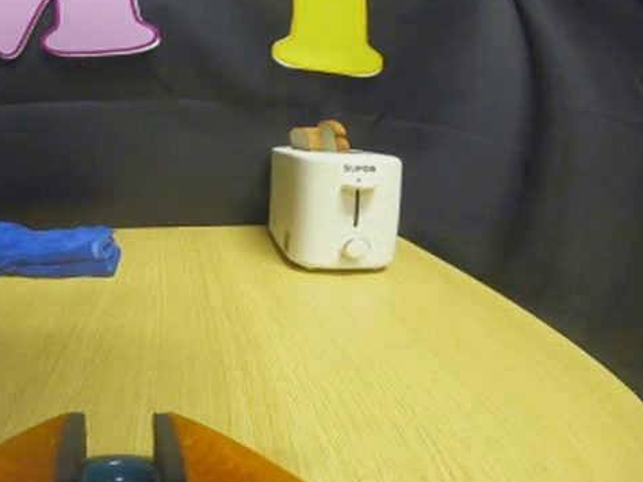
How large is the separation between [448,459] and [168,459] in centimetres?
21.1

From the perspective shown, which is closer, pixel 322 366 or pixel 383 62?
pixel 322 366

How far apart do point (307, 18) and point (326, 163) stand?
311 millimetres

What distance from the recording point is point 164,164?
62.6 centimetres

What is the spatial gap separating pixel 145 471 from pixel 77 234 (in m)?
0.527

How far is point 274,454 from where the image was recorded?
22.8cm

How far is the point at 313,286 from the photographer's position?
1.666 ft

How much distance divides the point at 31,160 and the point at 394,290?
0.552m

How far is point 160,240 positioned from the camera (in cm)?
61.4

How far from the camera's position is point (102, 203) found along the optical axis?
609 mm

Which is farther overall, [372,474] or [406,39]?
[406,39]

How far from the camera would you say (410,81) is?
0.724 m

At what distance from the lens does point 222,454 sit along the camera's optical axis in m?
0.107

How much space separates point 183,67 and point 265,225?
0.327 m

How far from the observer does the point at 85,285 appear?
1.416 ft

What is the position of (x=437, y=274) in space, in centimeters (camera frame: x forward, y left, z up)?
(60.2, -17.0, -4.8)

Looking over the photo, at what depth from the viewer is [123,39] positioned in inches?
20.28

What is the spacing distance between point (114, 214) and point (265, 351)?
424mm

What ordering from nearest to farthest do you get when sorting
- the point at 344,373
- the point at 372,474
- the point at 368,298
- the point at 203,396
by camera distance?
the point at 372,474, the point at 203,396, the point at 344,373, the point at 368,298

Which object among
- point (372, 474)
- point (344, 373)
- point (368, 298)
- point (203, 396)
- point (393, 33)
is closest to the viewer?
point (372, 474)

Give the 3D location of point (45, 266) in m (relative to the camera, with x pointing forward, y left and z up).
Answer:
(0.438, 0.326, -0.033)

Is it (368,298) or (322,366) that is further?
(368,298)

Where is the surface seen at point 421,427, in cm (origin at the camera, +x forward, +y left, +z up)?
(27.1, -8.2, -13.6)
